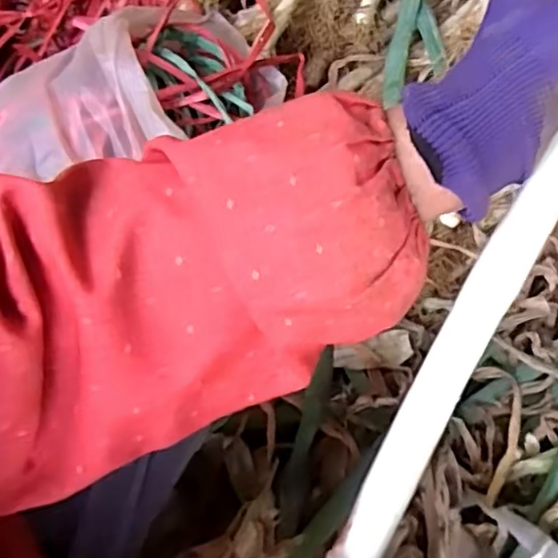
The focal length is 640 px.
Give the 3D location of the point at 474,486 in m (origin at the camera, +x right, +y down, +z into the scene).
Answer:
(0.180, 0.181, 0.622)

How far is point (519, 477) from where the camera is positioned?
0.62 meters

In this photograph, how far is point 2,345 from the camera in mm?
247

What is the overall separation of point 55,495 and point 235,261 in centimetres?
13.1

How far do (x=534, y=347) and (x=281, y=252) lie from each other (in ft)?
1.56

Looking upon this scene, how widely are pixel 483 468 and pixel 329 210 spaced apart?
1.525 ft

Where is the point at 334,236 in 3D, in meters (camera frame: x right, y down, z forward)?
(0.022, -0.017, 0.243)

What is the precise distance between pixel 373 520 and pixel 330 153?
0.486 feet

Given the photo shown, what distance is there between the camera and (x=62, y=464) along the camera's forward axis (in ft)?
0.97

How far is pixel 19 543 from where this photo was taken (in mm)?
359

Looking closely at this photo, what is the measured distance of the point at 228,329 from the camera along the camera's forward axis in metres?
0.27

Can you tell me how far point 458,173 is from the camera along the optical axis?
0.806ft

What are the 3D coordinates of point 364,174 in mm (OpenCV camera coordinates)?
(33, -40, 238)

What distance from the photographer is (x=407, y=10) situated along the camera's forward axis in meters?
0.74

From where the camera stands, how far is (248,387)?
31.0 centimetres

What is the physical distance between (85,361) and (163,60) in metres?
0.44

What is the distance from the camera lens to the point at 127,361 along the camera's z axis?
0.869ft

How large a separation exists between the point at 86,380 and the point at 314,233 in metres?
0.10
